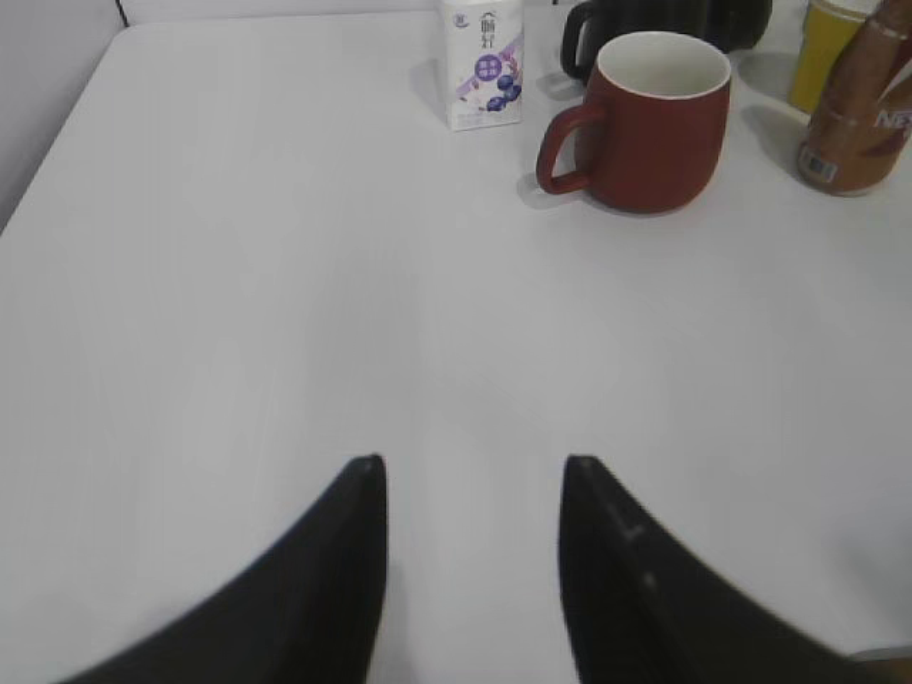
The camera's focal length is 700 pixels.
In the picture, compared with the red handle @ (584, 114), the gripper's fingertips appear lower.
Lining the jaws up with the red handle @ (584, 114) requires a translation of 7.0 cm to the right and 3.9 cm up.
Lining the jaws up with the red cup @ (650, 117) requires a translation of 10.4 cm to the right and 3.9 cm up.
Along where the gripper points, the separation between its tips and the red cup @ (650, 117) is 31.1 cm.
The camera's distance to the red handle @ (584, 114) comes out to 41.1 cm.
